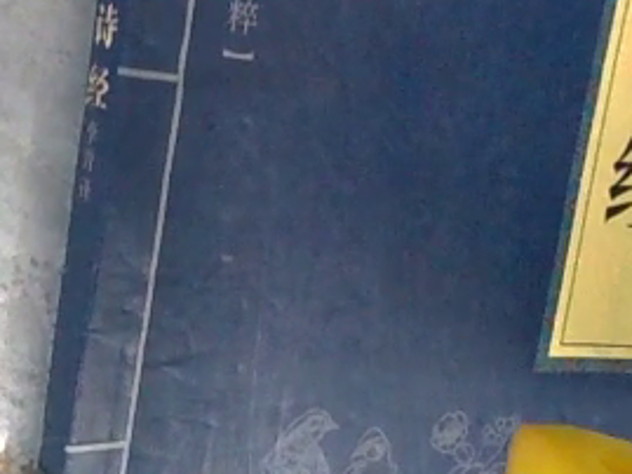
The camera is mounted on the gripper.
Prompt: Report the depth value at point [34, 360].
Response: Somewhere near 12 centimeters.

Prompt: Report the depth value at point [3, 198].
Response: Somewhere near 12 centimeters.

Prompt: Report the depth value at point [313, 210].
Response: Somewhere near 13 centimeters.

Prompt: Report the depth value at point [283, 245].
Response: Somewhere near 13 centimeters.

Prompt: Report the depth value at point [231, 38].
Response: Somewhere near 12 centimeters.

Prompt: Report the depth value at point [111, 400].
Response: Somewhere near 12 centimeters.

